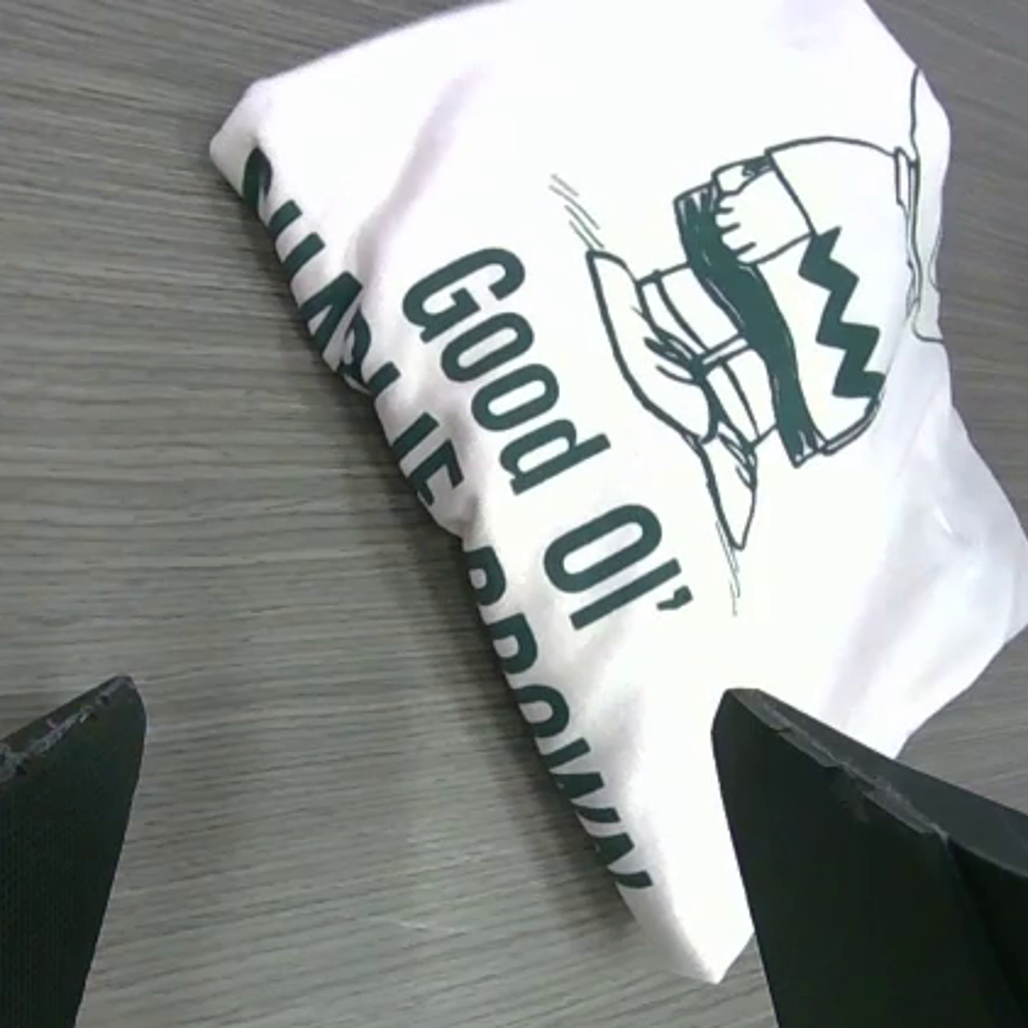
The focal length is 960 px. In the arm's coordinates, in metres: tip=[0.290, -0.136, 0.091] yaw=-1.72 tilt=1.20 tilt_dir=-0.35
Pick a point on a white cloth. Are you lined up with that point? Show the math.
White cloth: at (611, 245)
Going straight down, the gripper lands at: (281, 755)
Gap right in the picture ~ 0.062 m
Gap up in the picture ~ 0.122 m
Picture right, in the arm's axes = (cos(yaw), sin(yaw)) = (cos(-1.72), sin(-1.72)) = (-0.149, -0.989)
Picture up, in the arm's axes = (-sin(yaw), cos(yaw)) = (0.989, -0.149)
Move = gap right * picture right + gap up * picture up = 0.062 * (-0.149, -0.989) + 0.122 * (0.989, -0.149) = (0.111, -0.079) m
Target = tip + move = (0.290, -0.136) + (0.111, -0.079) = (0.401, -0.215) m
Distance to move = sqrt(0.111**2 + (-0.079)**2) = 0.136 m
Lined up (within 0.02 m)? 0.136 >= 0.02, so no
